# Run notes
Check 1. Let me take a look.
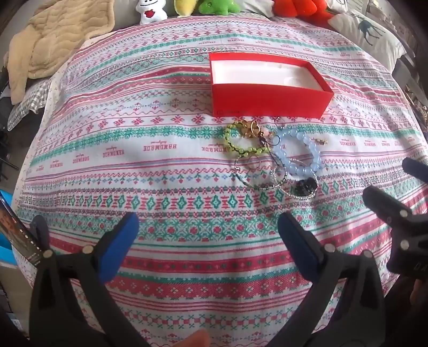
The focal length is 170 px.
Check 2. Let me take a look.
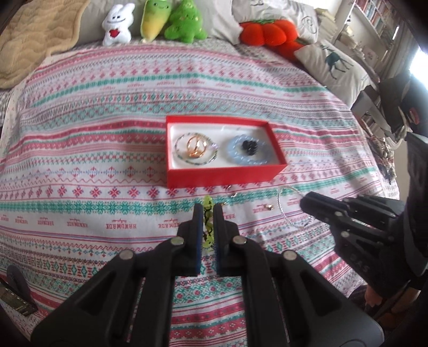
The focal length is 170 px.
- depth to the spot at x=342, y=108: 16 in.
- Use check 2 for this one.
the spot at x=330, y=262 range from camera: 8 in.
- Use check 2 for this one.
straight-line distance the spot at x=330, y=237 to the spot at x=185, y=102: 16 in.
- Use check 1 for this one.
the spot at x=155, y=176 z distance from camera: 7 in.
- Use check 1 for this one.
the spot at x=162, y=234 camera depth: 6 in.
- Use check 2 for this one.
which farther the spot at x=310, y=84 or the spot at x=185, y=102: The spot at x=310, y=84.
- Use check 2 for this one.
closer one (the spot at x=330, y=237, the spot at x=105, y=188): The spot at x=105, y=188.
